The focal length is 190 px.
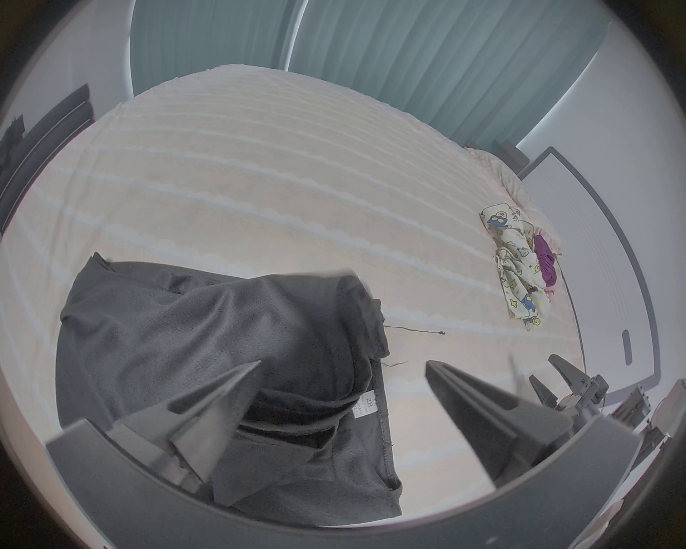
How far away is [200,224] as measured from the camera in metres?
0.166

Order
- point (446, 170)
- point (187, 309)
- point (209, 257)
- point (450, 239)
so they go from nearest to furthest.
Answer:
point (187, 309)
point (209, 257)
point (450, 239)
point (446, 170)

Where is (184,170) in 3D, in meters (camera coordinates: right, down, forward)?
(-0.218, -0.143, 0.186)

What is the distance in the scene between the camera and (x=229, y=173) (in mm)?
208

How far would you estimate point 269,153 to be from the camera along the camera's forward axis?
0.817 ft

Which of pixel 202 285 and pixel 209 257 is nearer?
pixel 202 285

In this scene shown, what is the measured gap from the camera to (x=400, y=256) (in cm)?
23.5

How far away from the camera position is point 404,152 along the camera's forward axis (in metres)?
0.427

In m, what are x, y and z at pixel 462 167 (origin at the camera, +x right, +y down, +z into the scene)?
(0.478, -0.422, 0.591)

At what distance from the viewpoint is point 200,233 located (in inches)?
6.38

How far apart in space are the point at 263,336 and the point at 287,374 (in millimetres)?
33

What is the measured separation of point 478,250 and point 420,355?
0.913 ft

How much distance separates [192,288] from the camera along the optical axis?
0.130 meters

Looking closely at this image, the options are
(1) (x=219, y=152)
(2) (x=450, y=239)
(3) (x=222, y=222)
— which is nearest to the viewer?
(3) (x=222, y=222)

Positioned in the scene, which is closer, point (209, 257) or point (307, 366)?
point (307, 366)

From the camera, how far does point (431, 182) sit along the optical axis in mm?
388

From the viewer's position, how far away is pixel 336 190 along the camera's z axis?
25.4 cm

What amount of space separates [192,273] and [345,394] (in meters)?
0.164

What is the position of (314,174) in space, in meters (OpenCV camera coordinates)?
(-0.041, -0.150, 0.256)

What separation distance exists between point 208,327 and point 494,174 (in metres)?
1.270

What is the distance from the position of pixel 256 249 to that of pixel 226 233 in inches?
1.53

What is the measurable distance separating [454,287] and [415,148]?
1.567ft
